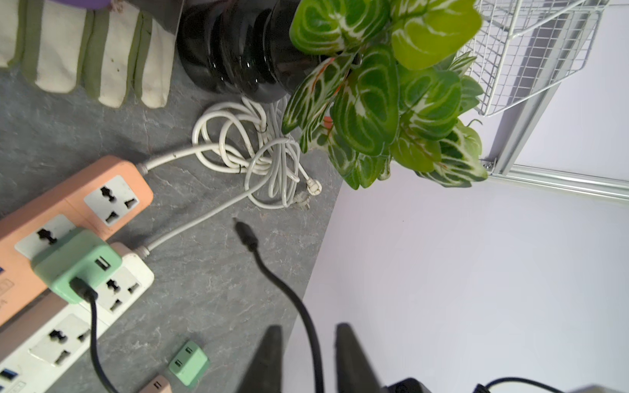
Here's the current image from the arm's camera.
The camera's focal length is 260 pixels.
Is pixel (561, 341) nearer to the point the photo was taken from than pixel (596, 85)? (Y/N) -> N
Let me know the depth of the green adapter seen at (68, 268). -> 170 millimeters
From the camera's point of view, is the orange strip seen at (12, 228) or pixel (458, 345) farther away? -> pixel (458, 345)
Quick one: depth of pixel (228, 323)? -> 448 millimeters
Which one's further back, pixel (466, 245) or pixel (300, 159)? -> pixel (466, 245)
How far does pixel (367, 134) lie from the point of view of this shot? -> 138 millimeters
